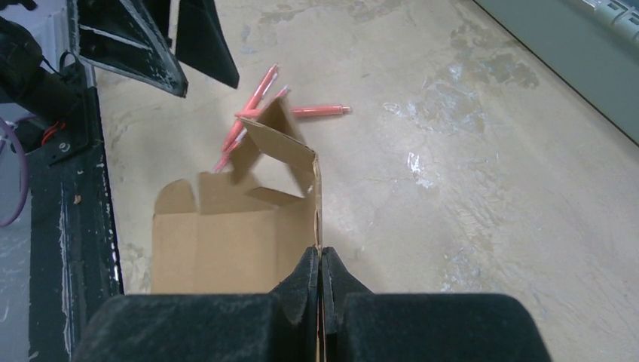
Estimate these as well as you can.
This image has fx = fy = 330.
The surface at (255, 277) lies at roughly 0.311 metres from the camera.
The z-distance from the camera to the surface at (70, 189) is 0.446 metres.
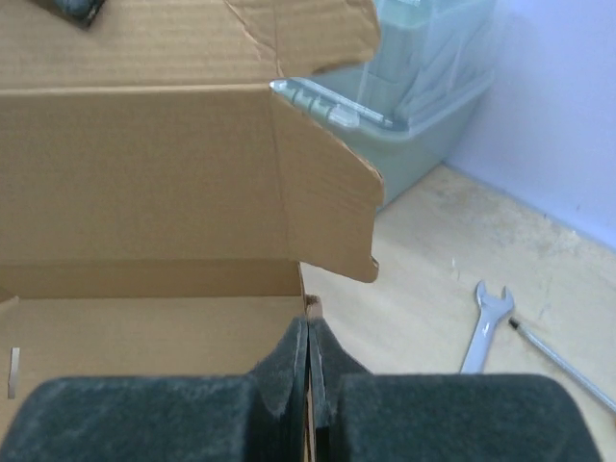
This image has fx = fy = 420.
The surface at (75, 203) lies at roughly 0.175 metres from the camera.
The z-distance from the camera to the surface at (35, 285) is 0.227 metres.
